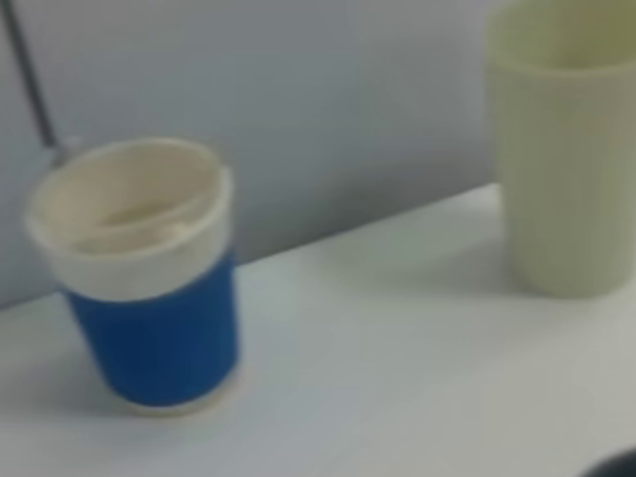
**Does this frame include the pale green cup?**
Yep.

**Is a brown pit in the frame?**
Nope.

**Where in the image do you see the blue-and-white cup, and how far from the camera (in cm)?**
<141, 273>, 45.8 centimeters

